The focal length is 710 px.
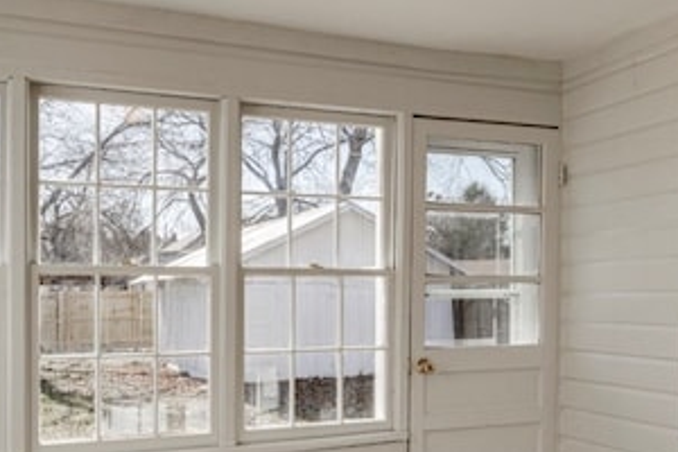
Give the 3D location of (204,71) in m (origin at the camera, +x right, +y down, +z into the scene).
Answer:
(-0.56, -0.63, 2.98)

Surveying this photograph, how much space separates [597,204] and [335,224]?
1.26 m

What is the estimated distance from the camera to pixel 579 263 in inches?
141

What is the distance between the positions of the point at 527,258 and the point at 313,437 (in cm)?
143

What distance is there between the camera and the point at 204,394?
9.60ft

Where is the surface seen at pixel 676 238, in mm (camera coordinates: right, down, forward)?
(1376, 65, 3085)

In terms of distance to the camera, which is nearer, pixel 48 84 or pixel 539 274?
pixel 48 84

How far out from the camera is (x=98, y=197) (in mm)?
2804

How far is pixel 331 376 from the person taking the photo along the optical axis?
3.19 m

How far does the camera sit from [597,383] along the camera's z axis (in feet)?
11.2

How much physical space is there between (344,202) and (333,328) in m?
0.58

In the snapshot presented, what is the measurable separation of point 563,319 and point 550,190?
25.4 inches

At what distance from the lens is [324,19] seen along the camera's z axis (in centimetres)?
307

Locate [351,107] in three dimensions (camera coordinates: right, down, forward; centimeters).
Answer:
(4, -52, 326)

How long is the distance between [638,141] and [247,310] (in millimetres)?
1874

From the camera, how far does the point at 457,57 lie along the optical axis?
3505 millimetres

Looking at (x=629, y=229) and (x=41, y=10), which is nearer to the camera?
(x=41, y=10)

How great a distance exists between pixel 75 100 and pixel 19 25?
33 cm

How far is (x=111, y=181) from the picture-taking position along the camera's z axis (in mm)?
2829

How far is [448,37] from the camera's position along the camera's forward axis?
3.34 meters

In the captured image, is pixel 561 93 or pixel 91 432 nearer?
pixel 91 432
